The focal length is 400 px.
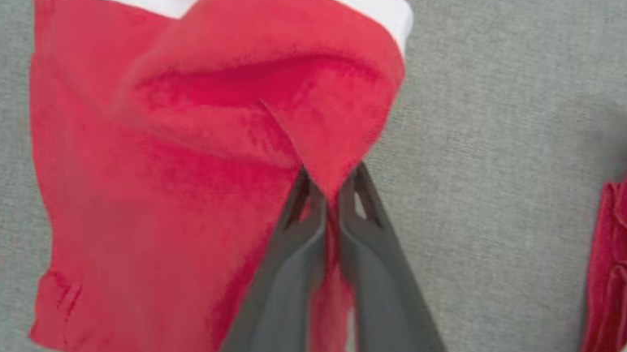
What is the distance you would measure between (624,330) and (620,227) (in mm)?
49

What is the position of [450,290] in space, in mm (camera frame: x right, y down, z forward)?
(67, 56, 202)

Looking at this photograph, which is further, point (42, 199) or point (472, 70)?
point (472, 70)

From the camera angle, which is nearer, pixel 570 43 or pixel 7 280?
pixel 7 280

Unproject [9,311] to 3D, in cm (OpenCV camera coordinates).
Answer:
(-14.0, 6.2, 18.8)

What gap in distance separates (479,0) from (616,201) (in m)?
0.129

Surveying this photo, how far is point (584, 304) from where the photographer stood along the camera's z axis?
208mm

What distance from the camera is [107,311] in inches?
6.52

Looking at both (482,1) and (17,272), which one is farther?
(482,1)

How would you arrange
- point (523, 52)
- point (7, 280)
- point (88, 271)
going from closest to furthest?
point (88, 271) < point (7, 280) < point (523, 52)

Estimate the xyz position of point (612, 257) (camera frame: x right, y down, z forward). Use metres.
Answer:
(0.153, 0.042, 0.206)

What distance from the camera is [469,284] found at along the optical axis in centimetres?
20.3

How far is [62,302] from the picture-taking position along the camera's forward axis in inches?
7.12

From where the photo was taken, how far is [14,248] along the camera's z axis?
18.8cm

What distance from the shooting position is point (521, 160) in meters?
0.210

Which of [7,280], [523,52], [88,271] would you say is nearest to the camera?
[88,271]

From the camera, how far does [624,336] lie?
0.609 feet

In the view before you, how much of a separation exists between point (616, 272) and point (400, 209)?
0.368 ft

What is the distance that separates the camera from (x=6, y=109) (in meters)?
0.191

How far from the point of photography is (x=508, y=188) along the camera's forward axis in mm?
208

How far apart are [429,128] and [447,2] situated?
0.074 meters

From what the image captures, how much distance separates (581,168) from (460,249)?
82 mm
